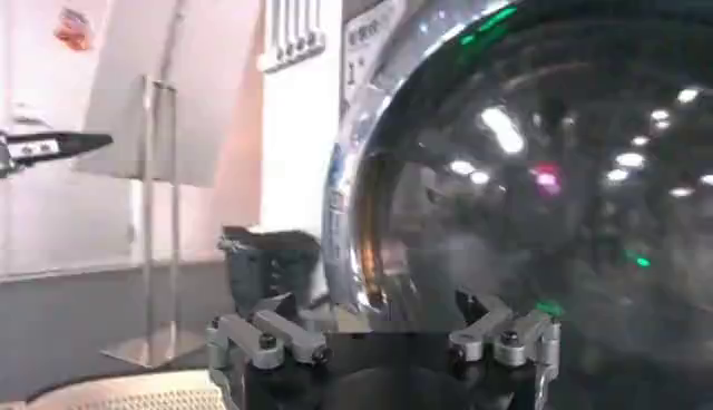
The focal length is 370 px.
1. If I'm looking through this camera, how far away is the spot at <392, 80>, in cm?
The spot at <392, 80> sits about 37.7 centimeters away.
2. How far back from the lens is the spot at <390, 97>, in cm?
It's about 38.0 centimeters away.
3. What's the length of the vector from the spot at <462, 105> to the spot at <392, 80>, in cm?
approx 8.8 centimeters
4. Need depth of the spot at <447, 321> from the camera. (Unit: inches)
16.3 inches, roughly.
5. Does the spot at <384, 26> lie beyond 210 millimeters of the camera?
yes
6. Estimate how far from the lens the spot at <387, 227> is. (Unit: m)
Somewhere near 0.441 meters.
